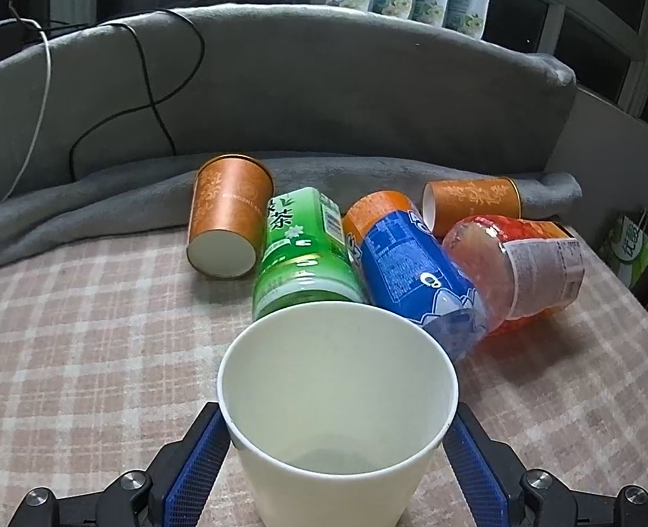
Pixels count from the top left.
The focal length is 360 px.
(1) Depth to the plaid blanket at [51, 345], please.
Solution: 0.206 m
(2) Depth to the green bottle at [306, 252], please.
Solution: 0.210 m
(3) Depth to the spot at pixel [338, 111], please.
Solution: 0.345 m
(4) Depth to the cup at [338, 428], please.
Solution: 0.149 m
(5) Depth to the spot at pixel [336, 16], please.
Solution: 0.283 m
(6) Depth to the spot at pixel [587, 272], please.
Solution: 0.342 m
